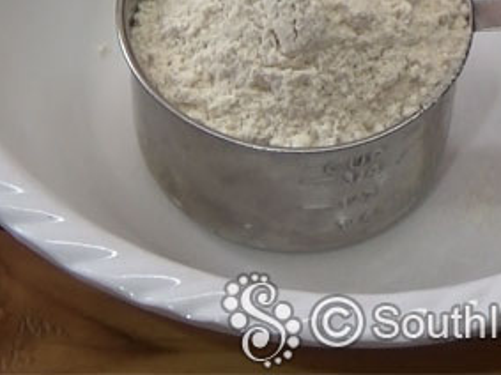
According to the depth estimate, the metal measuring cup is 45 centimeters from the camera.
